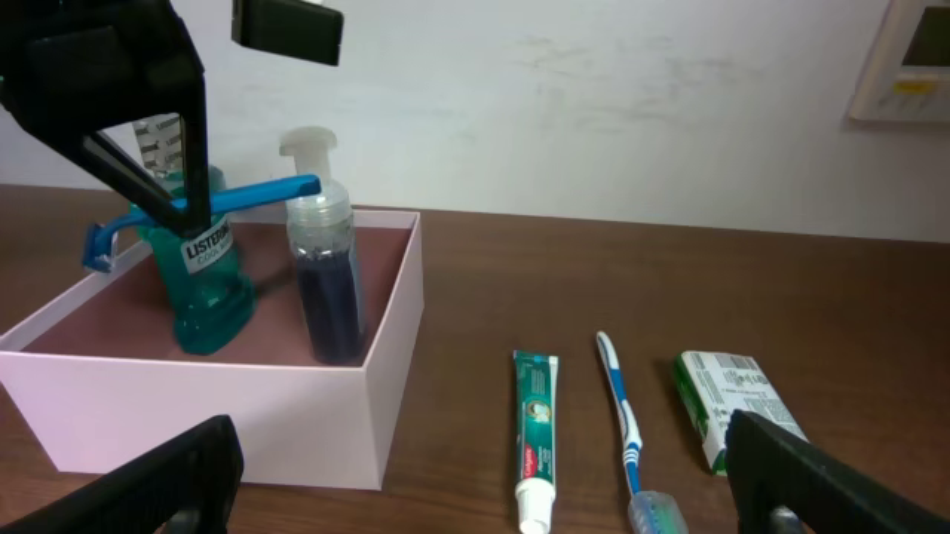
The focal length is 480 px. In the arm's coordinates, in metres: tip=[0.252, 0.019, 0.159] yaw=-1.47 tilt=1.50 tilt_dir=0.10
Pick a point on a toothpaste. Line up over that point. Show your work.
Toothpaste: pixel (536, 365)
Where the gripper would land: below the picture
Offset right in the picture ≈ 0.050 m
Offset up in the picture ≈ 0.210 m
Picture right, in the arm's axes = (cos(yaw), sin(yaw)) = (cos(-1.47), sin(-1.47)) = (0.101, -0.995)
Picture up, in the arm's axes = (-sin(yaw), cos(yaw)) = (0.995, 0.101)
Move = offset right · picture right + offset up · picture up = 0.050 · (0.101, -0.995) + 0.210 · (0.995, 0.101) = (0.214, -0.029) m
New position = tip + move = (0.252, 0.019) + (0.214, -0.029) = (0.466, -0.010) m
Length of the move = √(0.214² + (-0.029)²) = 0.216 m
Lined up already (within 0.02 m)? 0.216 ≥ 0.02, so no
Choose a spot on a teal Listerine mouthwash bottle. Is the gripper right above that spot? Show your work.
Teal Listerine mouthwash bottle: pixel (205, 281)
Where the gripper would land: below the picture
Offset right in the picture ≈ -0.193 m
Offset up in the picture ≈ 0.235 m
Picture right, in the arm's axes = (cos(yaw), sin(yaw)) = (cos(-1.47), sin(-1.47)) = (0.101, -0.995)
Picture up, in the arm's axes = (-sin(yaw), cos(yaw)) = (0.995, 0.101)
Move = offset right · picture right + offset up · picture up = -0.193 · (0.101, -0.995) + 0.235 · (0.995, 0.101) = (0.214, 0.216) m
New position = tip + move = (0.252, 0.019) + (0.214, 0.216) = (0.466, 0.235) m
Length of the move = √(0.214² + 0.216²) = 0.304 m
Lined up (within 0.02 m)? 0.304 ≥ 0.02, so no
